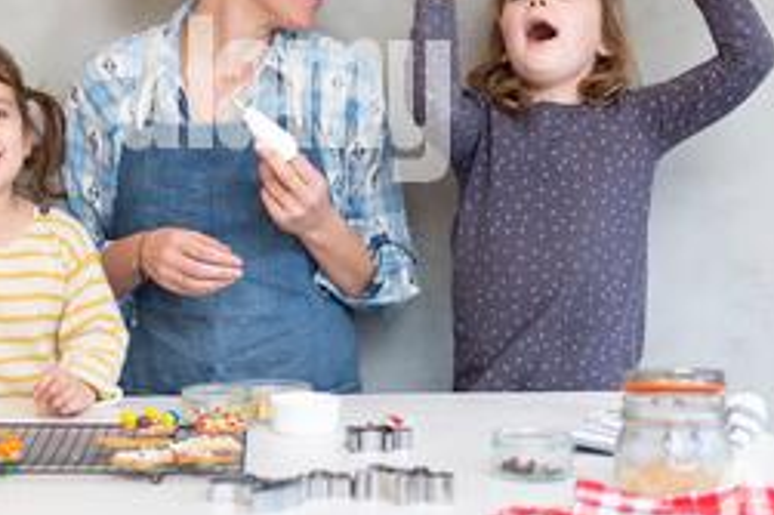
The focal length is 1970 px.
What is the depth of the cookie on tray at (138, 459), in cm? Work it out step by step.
Opposite edges: (110, 461), (173, 460)
True size across the line of sight: about 6.1 cm
Size in pixels = sqrt((173 - 110)^2 + (461 - 460)^2) = 63 px
Depth = focal length * true size / size in pixels = 1970 * 6.1 / 63 = 190.7 cm
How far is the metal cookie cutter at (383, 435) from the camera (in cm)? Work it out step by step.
Opposite edges: (345, 436), (413, 434)
True size across the line of sight: about 6.9 cm
Size in pixels = sqrt((413 - 345)^2 + (436 - 434)^2) = 68 px
Depth = focal length * true size / size in pixels = 1970 * 6.9 / 68 = 199.9 cm
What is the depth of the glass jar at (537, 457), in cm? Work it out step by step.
Opposite edges: (492, 454), (573, 454)
True size across the line of sight: about 7.8 cm
Size in pixels = 573 - 492 = 81 px
Depth = focal length * true size / size in pixels = 1970 * 7.8 / 81 = 189.7 cm
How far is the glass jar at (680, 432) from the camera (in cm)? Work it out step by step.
Opposite edges: (675, 369), (675, 495)
True size across the line of sight: about 11.3 cm
Size in pixels = 495 - 369 = 126 px
Depth = focal length * true size / size in pixels = 1970 * 11.3 / 126 = 176.7 cm
